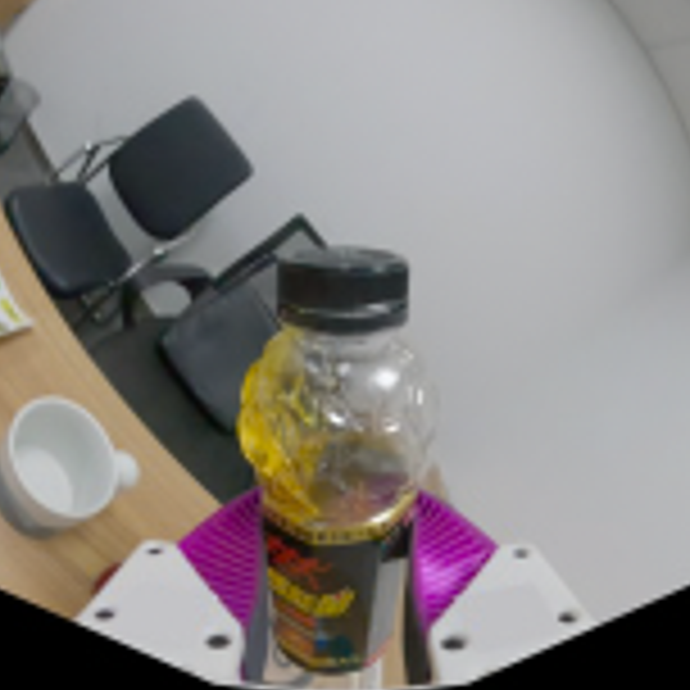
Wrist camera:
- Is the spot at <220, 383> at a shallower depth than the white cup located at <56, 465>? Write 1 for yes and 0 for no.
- 0
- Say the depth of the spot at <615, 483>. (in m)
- 0.894 m
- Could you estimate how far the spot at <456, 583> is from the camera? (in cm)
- 8.2 cm
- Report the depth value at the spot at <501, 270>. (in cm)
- 142.4 cm
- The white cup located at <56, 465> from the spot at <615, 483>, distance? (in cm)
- 124.2 cm
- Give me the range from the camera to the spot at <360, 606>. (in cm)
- 11.1 cm
